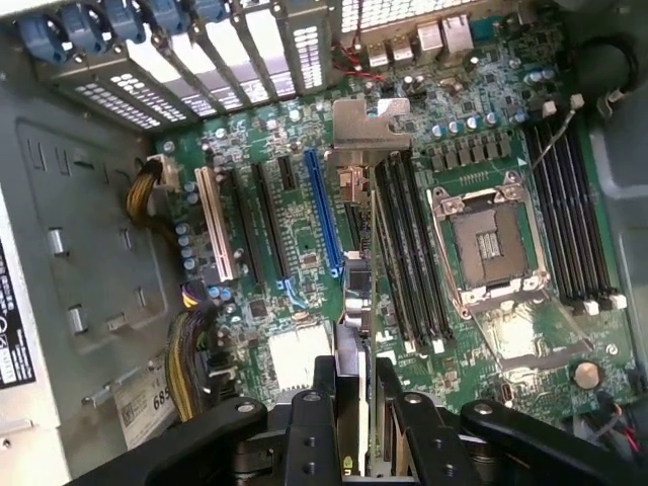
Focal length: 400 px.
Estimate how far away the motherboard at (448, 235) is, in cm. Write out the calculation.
Actual span ~ 31.1 cm
Edges: (186, 293), (601, 202)
Span in pixels = sqrt((601 - 186)**2 + (293 - 202)**2) = 425 px
Distance = focal length * actual span / span in pixels = 400 * 31.1 / 425 = 29.3 cm
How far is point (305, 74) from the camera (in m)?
0.263
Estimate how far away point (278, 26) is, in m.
0.202
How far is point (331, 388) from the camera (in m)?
0.118
